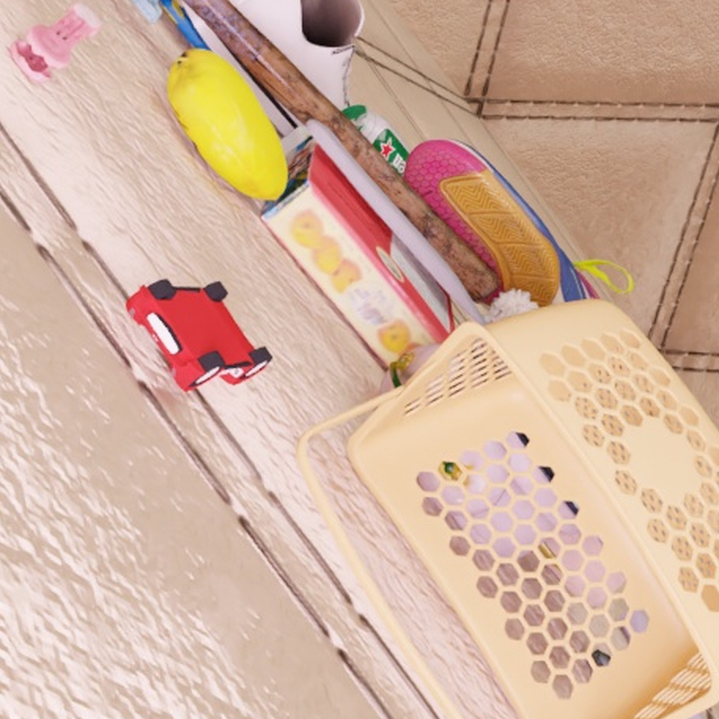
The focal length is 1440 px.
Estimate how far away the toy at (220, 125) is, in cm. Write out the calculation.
Opposite edges: (179, 56), (278, 199)
Physical size parallel to the image plane ≈ 9.6 cm
Apparent size = √((278 - 179)² + (199 - 56)²) = 174 px
Depth = focal length · physical size / apparent size = 1440 · 9.6 / 174 = 79.4 cm
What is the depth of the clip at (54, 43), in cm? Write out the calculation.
Opposite edges: (21, 70), (92, 12)
Physical size parallel to the image plane ≈ 4.0 cm
Apparent size = √((92 - 21)² + (70 - 12)²) = 92 px
Depth = focal length · physical size / apparent size = 1440 · 4.0 / 92 = 62.6 cm
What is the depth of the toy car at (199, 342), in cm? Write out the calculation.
Opposite edges: (165, 279), (236, 384)
Physical size parallel to the image plane ≈ 4.8 cm
Apparent size = √((236 - 165)² + (384 - 279)²) = 127 px
Depth = focal length · physical size / apparent size = 1440 · 4.8 / 127 = 54.4 cm
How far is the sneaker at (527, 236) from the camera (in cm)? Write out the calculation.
Opposite edges: (411, 149), (596, 299)
Physical size parallel to the image plane ≈ 16.4 cm
Apparent size = √((596 - 411)² + (299 - 149)²) = 238 px
Depth = focal length · physical size / apparent size = 1440 · 16.4 / 238 = 99.2 cm
